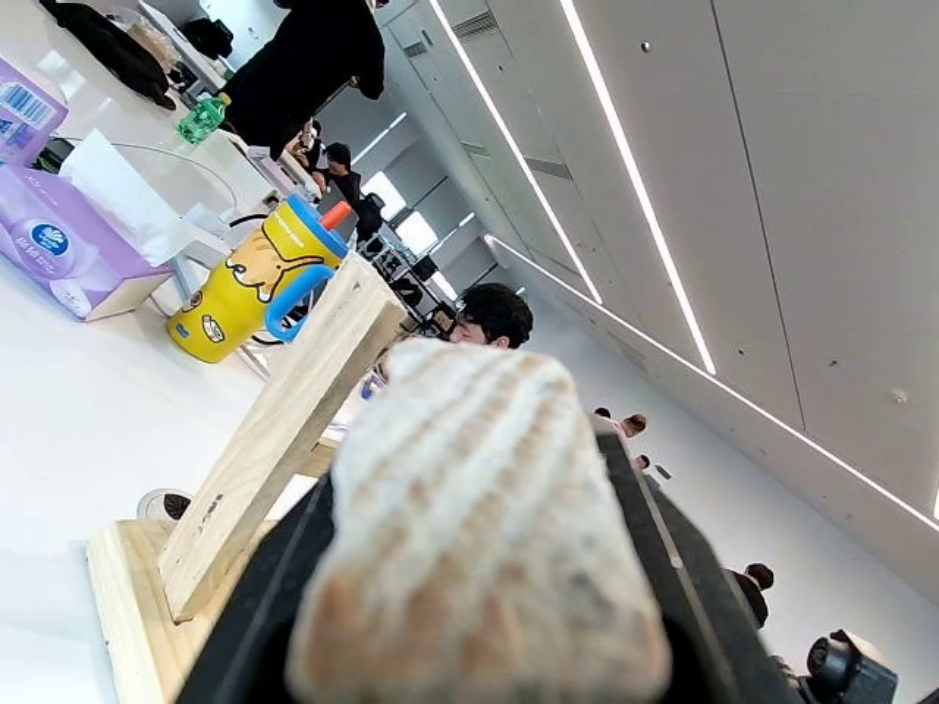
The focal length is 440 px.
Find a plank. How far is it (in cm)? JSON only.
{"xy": [357, 316], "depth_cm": 20.7}
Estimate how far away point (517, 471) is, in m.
0.067
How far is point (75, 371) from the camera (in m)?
0.349
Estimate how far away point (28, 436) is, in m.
0.281
